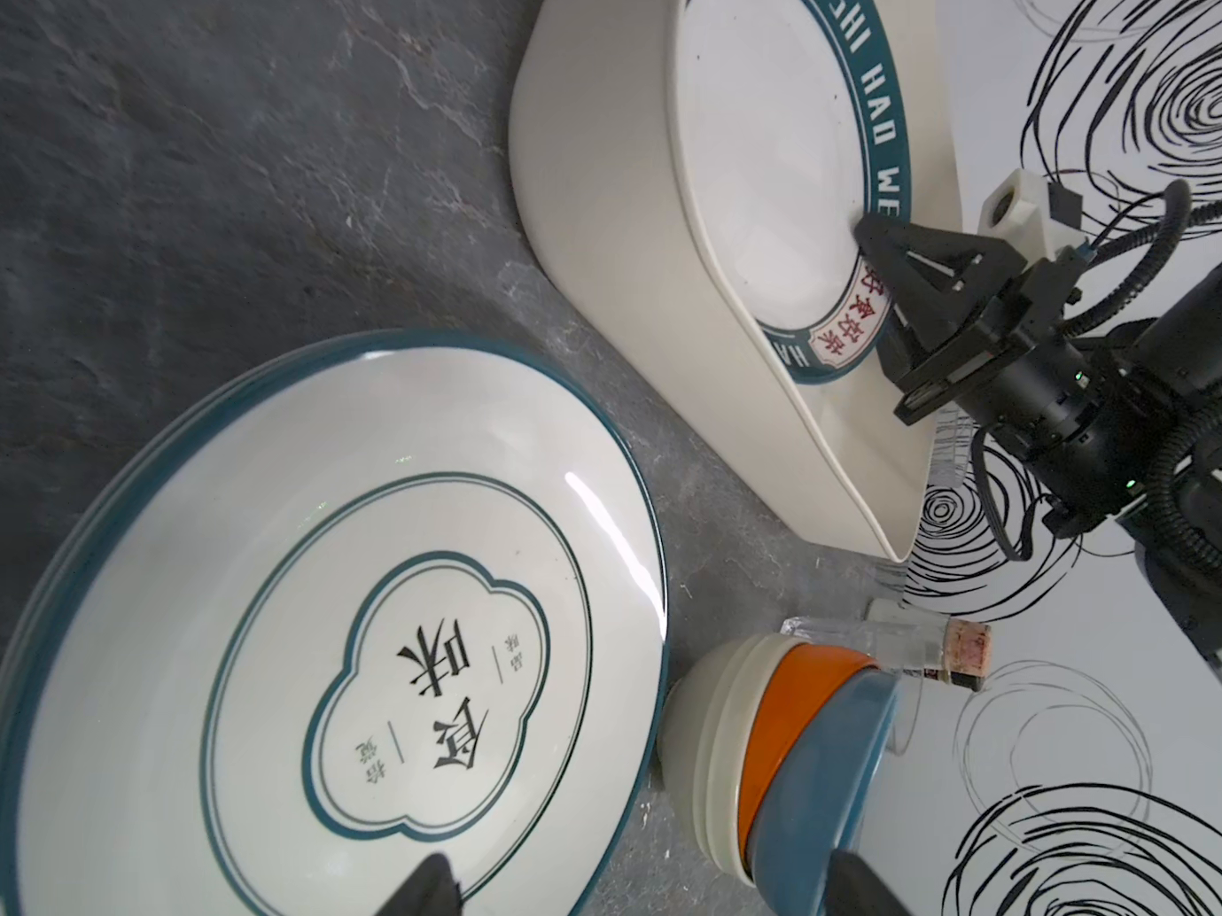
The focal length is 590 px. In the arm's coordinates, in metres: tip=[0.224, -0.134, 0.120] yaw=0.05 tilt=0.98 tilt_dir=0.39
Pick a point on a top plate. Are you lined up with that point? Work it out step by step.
Top plate: at (340, 649)
Where the gripper would land if lowered vertically: (307, 705)
Offset right in the image ~ 0.010 m
Offset up in the image ~ 0.012 m
Image right, in the arm's axes = (cos(yaw), sin(yaw)) = (cos(0.05), sin(0.05)) = (0.999, 0.050)
Image up, in the arm's axes = (-sin(yaw), cos(yaw)) = (-0.050, 0.999)
Move = offset right * image right + offset up * image up = 0.010 * (0.999, 0.050) + 0.012 * (-0.050, 0.999) = (0.009, 0.012) m
Target = tip + move = (0.224, -0.134) + (0.009, 0.012) = (0.233, -0.122) m
Distance to move = sqrt(0.009**2 + 0.012**2) = 0.015 m
Lined up (within 0.02 m)? 0.015 < 0.02, so yes
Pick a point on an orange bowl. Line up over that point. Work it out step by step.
Orange bowl: at (819, 668)
Where the gripper would land if lowered vertically: (307, 705)
Offset right in the image ~ 0.188 m
Offset up in the image ~ -0.036 m, after correcting for the viewing angle (in raw pixels, the point is above the landing spot)
Image right, in the arm's axes = (cos(yaw), sin(yaw)) = (cos(0.05), sin(0.05)) = (0.999, 0.050)
Image up, in the arm's axes = (-sin(yaw), cos(yaw)) = (-0.050, 0.999)
Move = offset right * image right + offset up * image up = 0.188 * (0.999, 0.050) + (-0.036) * (-0.050, 0.999) = (0.190, -0.027) m
Target = tip + move = (0.224, -0.134) + (0.190, -0.027) = (0.414, -0.161) m
Distance to move = sqrt(0.190**2 + (-0.027)**2) = 0.192 m
Already lined up (within 0.02 m)? 0.192 >= 0.02, so no
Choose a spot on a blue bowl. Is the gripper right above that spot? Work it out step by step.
Blue bowl: at (813, 804)
Where the gripper would land if lowered vertically: (307, 705)
Offset right in the image ~ 0.147 m
Offset up in the image ~ -0.072 m
Image right, in the arm's axes = (cos(yaw), sin(yaw)) = (cos(0.05), sin(0.05)) = (0.999, 0.050)
Image up, in the arm's axes = (-sin(yaw), cos(yaw)) = (-0.050, 0.999)
Move = offset right * image right + offset up * image up = 0.147 * (0.999, 0.050) + (-0.072) * (-0.050, 0.999) = (0.150, -0.065) m
Target = tip + move = (0.224, -0.134) + (0.150, -0.065) = (0.374, -0.199) m
Distance to move = sqrt(0.150**2 + (-0.065)**2) = 0.163 m
Lined up (within 0.02 m)? 0.163 >= 0.02, so no
